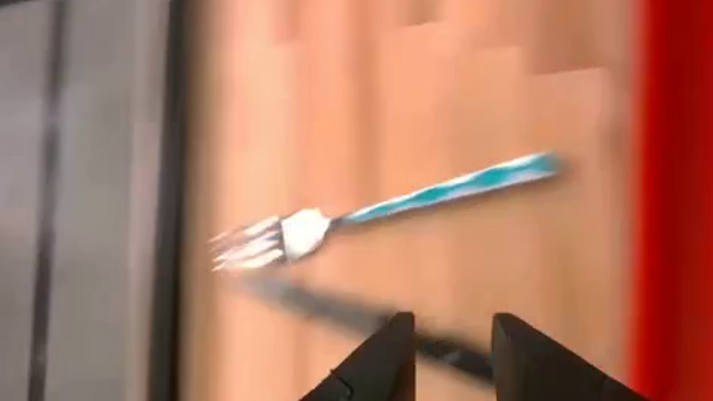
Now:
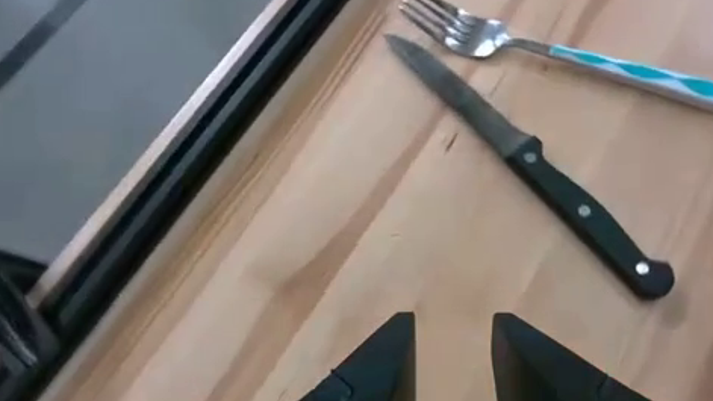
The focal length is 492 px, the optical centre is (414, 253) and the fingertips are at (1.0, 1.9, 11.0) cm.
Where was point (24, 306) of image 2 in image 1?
out of view
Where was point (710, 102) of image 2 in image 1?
[503, 190]
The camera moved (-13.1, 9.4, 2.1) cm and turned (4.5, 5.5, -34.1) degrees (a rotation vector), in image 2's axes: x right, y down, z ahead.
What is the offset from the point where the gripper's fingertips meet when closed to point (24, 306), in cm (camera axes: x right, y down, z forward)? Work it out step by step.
Match in image 1: out of view, so can't triangulate
Depth by eye ~ 23.4 cm
Right of the camera ~ -18.8 cm
Down from the camera ~ 2.5 cm
Offset = (right, down, depth) - fingertips = (-18.8, 2.5, 23.4) - (1.0, 1.9, 11.0) = (-19.8, 0.6, 12.4) cm
Between the fingers? no
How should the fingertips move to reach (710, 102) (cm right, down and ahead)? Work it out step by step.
Match in image 1: (503, 190)
Lens distortion: small
Without the rotation = (503, 190) rotated by (-4.5, -5.5, 34.1) degrees = (466, 273)
Disparity in x = 466 - 710 = -244 px
Pixels from centre = 466 - 414 = 52 px
Depth = (focal length * move right - pixels from centre * move ahead) / disparity = (492 * (-13.1) - 52 * 2.1) / (-244) = (-6445.2 - 109.2) / (-244) = -6554.4 / (-244) = 26.9 cm
Right of the camera ~ 16.4 cm
Down from the camera ~ -8.4 cm
Offset = (right, down, depth) - fingertips = (16.4, -8.4, 26.9) - (1.0, 1.9, 11.0) = (15.4, -10.3, 15.9) cm
Between the fingers? no
